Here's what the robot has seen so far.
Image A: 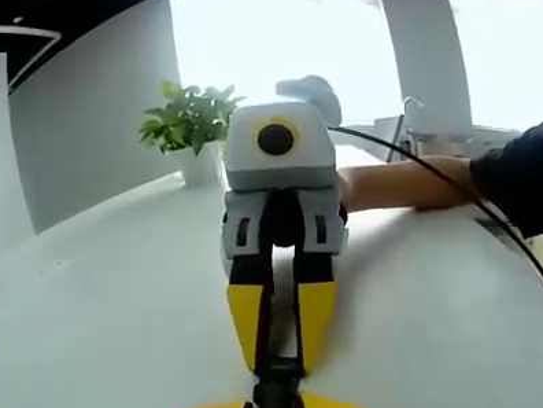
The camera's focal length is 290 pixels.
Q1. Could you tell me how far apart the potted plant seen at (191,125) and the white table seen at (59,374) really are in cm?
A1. 81.2

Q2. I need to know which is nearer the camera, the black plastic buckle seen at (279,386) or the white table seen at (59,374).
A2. black plastic buckle

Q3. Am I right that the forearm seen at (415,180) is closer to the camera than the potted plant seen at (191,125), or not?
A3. Yep

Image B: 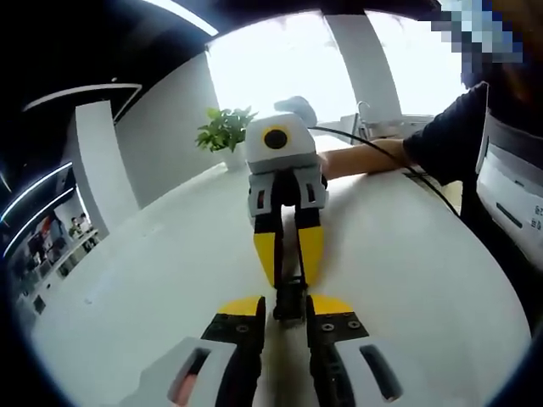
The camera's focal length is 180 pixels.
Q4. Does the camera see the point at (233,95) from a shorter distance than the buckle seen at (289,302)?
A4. Nope

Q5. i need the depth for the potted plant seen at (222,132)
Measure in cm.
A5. 78.8

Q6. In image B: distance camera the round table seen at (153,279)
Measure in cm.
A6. 20.9

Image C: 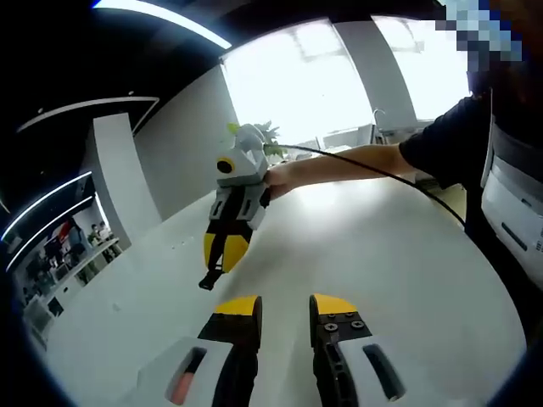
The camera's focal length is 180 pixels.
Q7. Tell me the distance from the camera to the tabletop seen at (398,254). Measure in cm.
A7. 17.8

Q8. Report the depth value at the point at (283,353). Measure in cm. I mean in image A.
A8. 15.5

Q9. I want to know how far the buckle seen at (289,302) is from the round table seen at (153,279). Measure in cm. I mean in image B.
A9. 22.0

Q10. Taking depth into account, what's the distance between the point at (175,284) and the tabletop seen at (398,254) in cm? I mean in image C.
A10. 36.0

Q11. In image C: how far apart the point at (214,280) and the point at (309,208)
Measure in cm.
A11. 26.7

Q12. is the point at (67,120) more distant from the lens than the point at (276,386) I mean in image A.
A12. Yep

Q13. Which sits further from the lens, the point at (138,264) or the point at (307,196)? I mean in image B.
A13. point at (138,264)

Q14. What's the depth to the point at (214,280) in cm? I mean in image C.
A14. 20.5

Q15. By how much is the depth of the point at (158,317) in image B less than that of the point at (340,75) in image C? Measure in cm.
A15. 150.5

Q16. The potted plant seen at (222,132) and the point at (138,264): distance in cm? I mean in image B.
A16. 72.7

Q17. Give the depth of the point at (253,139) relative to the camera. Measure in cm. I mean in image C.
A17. 23.0

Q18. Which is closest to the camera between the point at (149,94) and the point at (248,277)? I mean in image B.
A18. point at (248,277)

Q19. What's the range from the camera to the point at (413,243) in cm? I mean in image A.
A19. 27.2

